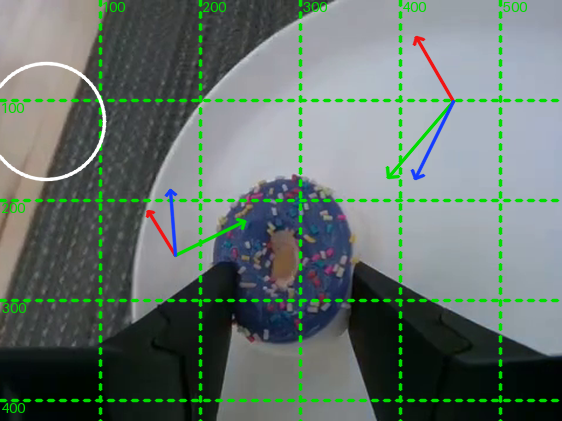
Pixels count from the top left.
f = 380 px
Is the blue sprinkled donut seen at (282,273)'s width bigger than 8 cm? No
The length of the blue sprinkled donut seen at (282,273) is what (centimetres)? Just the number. 4.4
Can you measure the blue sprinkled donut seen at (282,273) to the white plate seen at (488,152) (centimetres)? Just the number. 8.0
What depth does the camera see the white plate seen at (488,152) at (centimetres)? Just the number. 12.2
